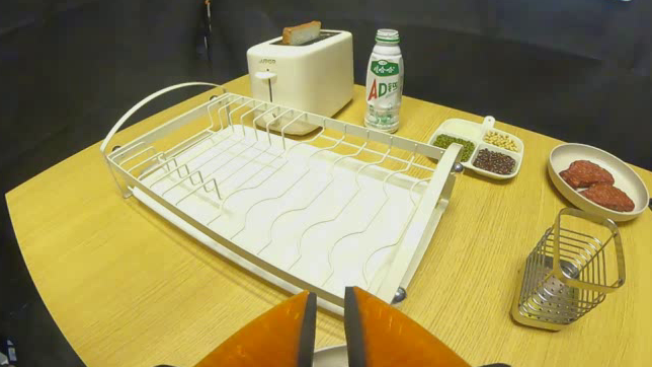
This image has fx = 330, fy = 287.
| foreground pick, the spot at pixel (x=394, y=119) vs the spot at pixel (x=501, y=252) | The spot at pixel (x=501, y=252). |
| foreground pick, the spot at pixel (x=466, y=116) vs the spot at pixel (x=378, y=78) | The spot at pixel (x=378, y=78). |
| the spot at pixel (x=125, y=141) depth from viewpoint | 535 mm. |
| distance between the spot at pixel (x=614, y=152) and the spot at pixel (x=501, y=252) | 510 mm. |
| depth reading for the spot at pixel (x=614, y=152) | 527 mm. |
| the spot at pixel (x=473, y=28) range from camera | 565 mm. |
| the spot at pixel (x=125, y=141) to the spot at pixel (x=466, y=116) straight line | 670 mm. |
